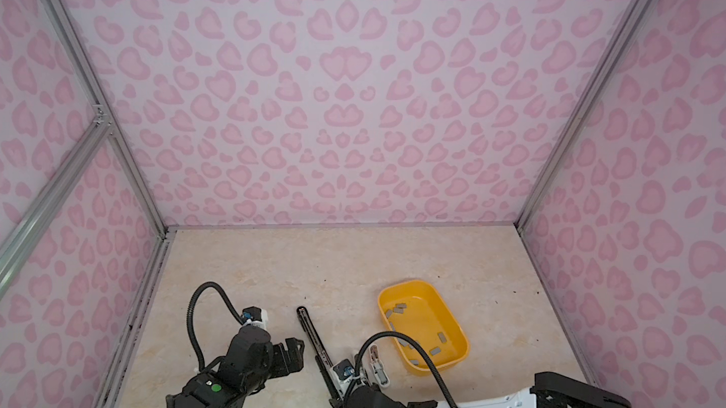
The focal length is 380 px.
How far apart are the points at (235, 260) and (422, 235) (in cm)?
59.4
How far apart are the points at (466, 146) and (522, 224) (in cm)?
37.3
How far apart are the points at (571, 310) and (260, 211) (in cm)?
95.8
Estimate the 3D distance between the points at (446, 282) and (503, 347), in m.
0.23
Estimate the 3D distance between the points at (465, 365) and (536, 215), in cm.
59.5
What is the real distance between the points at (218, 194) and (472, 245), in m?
0.81
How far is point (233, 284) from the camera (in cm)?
109.6
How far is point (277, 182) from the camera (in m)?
1.14
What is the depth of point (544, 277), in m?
1.16
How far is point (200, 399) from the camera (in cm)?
57.1
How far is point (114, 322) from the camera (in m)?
1.02
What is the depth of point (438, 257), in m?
1.15
